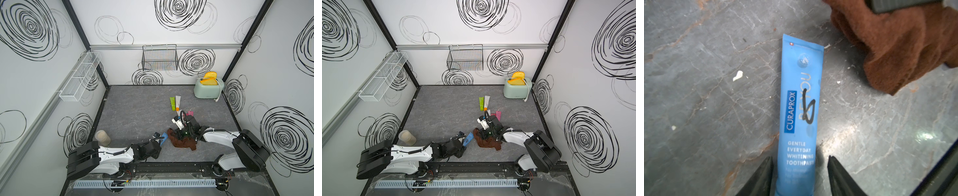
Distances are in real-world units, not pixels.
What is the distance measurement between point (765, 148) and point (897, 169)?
13.9cm

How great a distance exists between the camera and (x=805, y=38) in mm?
126

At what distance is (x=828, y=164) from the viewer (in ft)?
0.30

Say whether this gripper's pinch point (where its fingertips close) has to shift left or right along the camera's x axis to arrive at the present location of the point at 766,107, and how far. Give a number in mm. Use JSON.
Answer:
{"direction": "left", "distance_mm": 32}

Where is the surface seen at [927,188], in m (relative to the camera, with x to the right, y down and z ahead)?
(0.138, 0.091, 0.118)

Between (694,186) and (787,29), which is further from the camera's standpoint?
(787,29)

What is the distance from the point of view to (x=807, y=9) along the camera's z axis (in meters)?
0.13

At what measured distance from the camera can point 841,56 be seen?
12.9cm

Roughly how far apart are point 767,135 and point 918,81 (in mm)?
194

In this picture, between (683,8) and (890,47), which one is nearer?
(890,47)

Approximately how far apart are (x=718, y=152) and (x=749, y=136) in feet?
0.09

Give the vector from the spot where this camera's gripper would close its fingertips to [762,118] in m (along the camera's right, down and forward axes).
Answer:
(-0.035, -0.033, 0.009)

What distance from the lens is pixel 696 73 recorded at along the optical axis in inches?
4.00

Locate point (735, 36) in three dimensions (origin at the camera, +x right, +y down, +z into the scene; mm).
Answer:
(-66, -60, 113)

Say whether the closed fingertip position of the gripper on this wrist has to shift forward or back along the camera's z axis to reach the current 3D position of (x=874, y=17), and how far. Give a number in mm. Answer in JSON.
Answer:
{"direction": "back", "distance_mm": 20}

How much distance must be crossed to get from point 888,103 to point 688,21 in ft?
0.75

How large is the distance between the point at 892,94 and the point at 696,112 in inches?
7.59

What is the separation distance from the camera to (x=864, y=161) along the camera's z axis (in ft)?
0.37

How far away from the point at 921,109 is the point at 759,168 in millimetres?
191

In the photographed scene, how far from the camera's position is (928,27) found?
77 millimetres

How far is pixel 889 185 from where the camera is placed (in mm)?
113

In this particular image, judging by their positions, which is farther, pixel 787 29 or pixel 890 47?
pixel 787 29

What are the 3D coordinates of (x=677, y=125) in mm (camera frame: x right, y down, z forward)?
(-104, 21, 93)

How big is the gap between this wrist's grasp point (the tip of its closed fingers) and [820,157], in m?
0.02

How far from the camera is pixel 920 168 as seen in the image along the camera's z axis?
0.12 m
